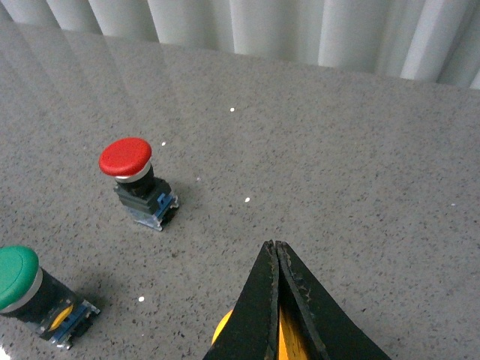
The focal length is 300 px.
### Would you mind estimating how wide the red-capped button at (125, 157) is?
Edge to edge, the red-capped button at (125, 157) spans 1.5 inches.

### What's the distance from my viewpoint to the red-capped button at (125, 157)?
The camera depth at the red-capped button at (125, 157) is 8.8 inches.

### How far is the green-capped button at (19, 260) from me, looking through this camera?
Along the camera's viewing axis, the green-capped button at (19, 260) is 6.6 inches out.

